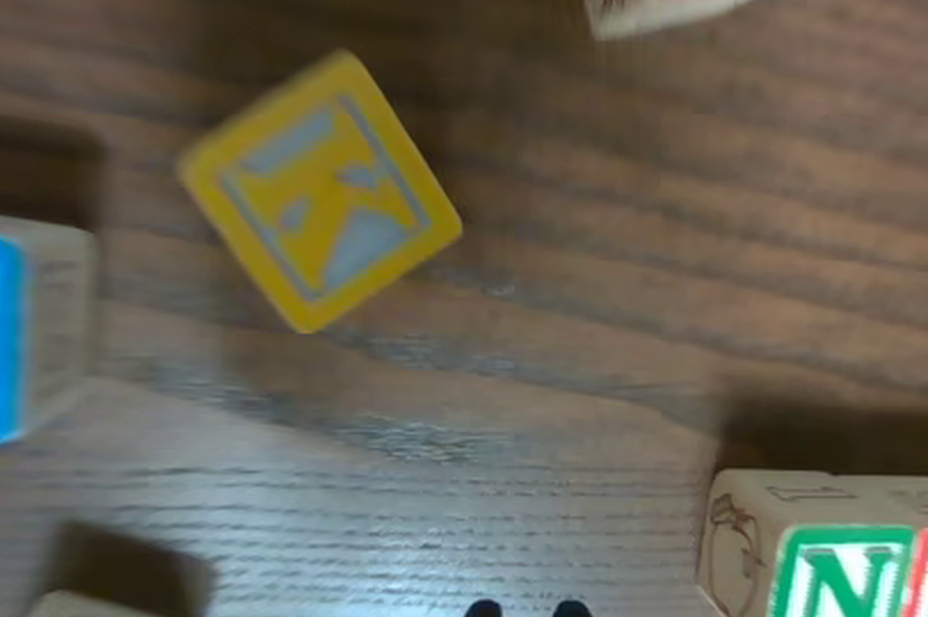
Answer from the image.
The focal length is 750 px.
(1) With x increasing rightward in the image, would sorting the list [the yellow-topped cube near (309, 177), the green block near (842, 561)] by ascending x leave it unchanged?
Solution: yes
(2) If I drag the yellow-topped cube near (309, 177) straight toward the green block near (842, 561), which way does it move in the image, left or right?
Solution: right
